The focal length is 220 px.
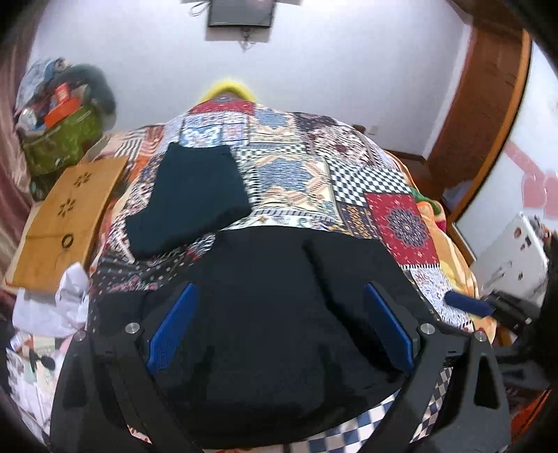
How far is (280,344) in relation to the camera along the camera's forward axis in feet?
0.593

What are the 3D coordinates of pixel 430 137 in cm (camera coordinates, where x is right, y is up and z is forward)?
(170.4, 98.8, 183.0)

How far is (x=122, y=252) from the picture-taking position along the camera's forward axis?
0.317 meters

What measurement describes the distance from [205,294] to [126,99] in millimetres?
1600

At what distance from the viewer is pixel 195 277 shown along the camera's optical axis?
0.773 ft

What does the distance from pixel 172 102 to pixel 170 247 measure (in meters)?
1.342

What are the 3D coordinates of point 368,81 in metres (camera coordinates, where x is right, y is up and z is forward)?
(0.706, 1.150, 1.328)

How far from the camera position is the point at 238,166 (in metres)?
0.560

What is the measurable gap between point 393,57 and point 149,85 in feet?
6.106

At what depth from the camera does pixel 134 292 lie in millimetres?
242

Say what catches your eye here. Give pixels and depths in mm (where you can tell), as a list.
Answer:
- wooden board (66, 216)
- folded dark teal garment (192, 199): 403 mm
- patchwork bedspread (314, 174): 458 mm

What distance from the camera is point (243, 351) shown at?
0.173 meters

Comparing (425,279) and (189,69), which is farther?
(189,69)

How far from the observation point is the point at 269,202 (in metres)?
0.355

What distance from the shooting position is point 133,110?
1106 millimetres

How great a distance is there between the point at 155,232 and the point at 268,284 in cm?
25.3

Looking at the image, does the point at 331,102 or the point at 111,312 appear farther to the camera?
the point at 331,102

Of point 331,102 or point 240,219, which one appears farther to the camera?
point 331,102
